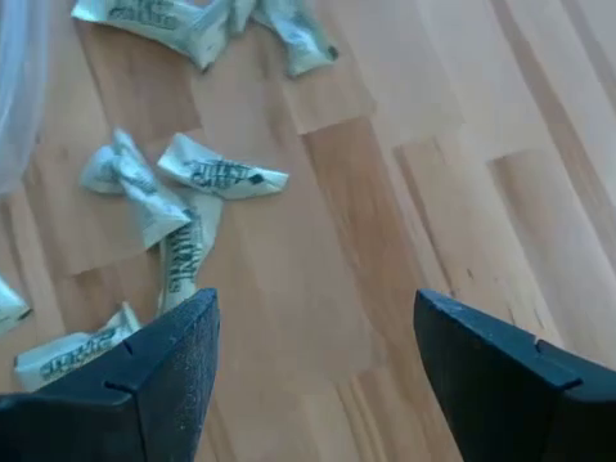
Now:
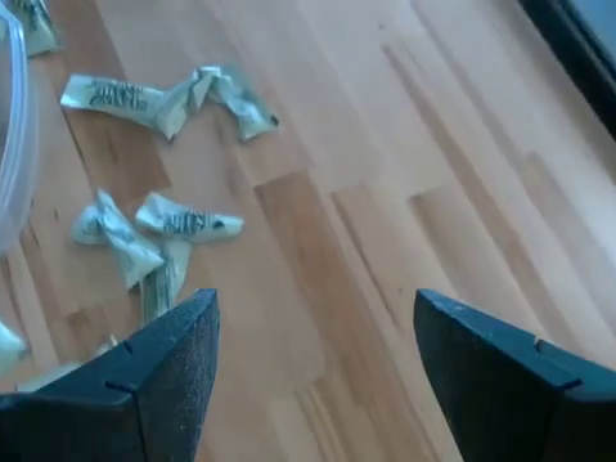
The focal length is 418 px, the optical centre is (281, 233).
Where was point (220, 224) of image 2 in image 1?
[259, 178]
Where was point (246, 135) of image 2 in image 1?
[296, 69]
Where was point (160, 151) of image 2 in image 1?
[191, 82]
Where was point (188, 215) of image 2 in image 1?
[221, 165]
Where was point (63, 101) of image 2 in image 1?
[76, 12]
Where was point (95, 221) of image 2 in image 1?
[110, 167]
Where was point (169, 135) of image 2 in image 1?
[202, 63]
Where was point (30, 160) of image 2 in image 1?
[36, 85]
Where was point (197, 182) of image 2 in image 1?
[234, 124]
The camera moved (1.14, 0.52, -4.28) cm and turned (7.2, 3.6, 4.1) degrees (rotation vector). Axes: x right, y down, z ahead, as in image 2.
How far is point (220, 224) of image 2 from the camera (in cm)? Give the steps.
In image 1: (259, 178)
Lens distortion: small
With the camera's turn undone = (259, 178) rotated by (-7.2, -3.6, -4.1) degrees = (231, 233)
Parallax in x = 231 - 220 = 11 px
Pixels from centre = 231 - 281 = -50 px
Depth = (focal length * move right - pixels from centre * move ahead) / parallax = (418 * 1.14 - (-50) * (-4.28)) / 11 = (476.52 - 214) / 11 = 262.52 / 11 = 23.9 cm
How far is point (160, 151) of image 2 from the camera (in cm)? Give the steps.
In image 1: (191, 82)
Lens distortion: small
With the camera's turn undone = (191, 82) rotated by (-7.2, -3.6, -4.1) degrees = (158, 145)
Parallax in y = 145 - 151 = -6 px, too small to triangulate
Depth: about 25.7 cm
